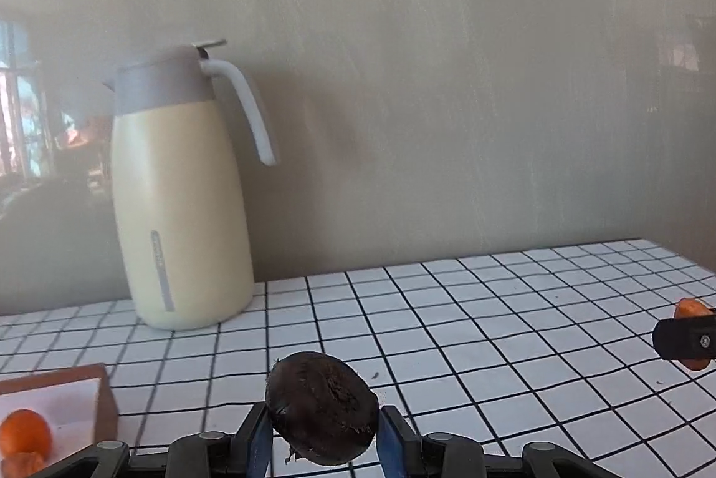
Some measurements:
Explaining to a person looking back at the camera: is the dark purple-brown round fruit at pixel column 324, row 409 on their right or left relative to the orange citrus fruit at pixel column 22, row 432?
left
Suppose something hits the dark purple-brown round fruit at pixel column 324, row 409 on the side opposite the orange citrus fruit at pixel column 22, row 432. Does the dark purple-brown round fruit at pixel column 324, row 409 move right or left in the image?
left
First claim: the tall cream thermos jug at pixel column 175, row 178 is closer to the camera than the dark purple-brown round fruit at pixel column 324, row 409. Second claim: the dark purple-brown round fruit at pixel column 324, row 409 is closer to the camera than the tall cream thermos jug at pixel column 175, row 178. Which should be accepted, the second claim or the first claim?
the second claim
